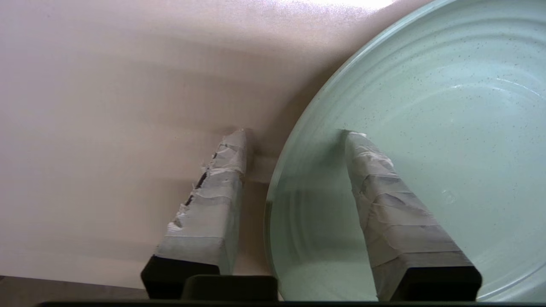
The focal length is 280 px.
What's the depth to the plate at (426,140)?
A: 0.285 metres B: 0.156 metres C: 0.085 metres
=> B
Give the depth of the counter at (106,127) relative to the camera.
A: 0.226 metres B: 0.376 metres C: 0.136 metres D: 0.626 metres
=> C
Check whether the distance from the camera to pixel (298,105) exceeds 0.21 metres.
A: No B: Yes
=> A
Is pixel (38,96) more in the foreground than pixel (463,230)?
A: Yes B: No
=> A
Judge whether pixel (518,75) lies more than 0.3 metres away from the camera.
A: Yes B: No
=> B
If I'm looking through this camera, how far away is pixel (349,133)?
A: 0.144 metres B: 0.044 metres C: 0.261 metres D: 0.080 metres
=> A
